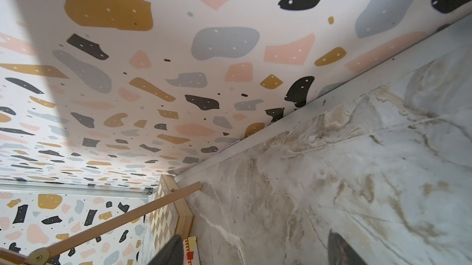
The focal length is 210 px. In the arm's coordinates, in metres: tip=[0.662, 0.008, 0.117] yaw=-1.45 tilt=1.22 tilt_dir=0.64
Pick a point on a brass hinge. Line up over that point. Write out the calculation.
Brass hinge: at (39, 255)
Spot straight below the gripper: (361, 246)
Error right in the image ≈ -0.301 m
Error up in the image ≈ -0.013 m
Image right, in the arm's axes = (cos(yaw), sin(yaw)) = (cos(-1.45), sin(-1.45)) = (0.121, -0.993)
Image up, in the arm's axes = (-sin(yaw), cos(yaw)) = (0.993, 0.121)
Move = error right × image right + error up × image up = -0.301 × (0.121, -0.993) + (-0.013) × (0.993, 0.121) = (-0.049, 0.297) m
Target = tip + move = (0.662, 0.008) + (-0.049, 0.297) = (0.613, 0.305) m
Length of the move = √((-0.049)² + 0.297²) = 0.301 m
Lined up before the move (within 0.02 m)? 0.301 ≥ 0.02, so no
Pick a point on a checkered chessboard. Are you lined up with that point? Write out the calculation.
Checkered chessboard: at (166, 218)
Spot straight below the gripper: (361, 246)
Error right in the image ≈ -0.404 m
Error up in the image ≈ 0.045 m
Image right, in the arm's axes = (cos(yaw), sin(yaw)) = (cos(-1.45), sin(-1.45)) = (0.121, -0.993)
Image up, in the arm's axes = (-sin(yaw), cos(yaw)) = (0.993, 0.121)
Move = error right × image right + error up × image up = -0.404 × (0.121, -0.993) + 0.045 × (0.993, 0.121) = (-0.004, 0.407) m
Target = tip + move = (0.662, 0.008) + (-0.004, 0.407) = (0.658, 0.415) m
Length of the move = √((-0.004)² + 0.407²) = 0.407 m
Lined up (within 0.02 m)? 0.407 ≥ 0.02, so no
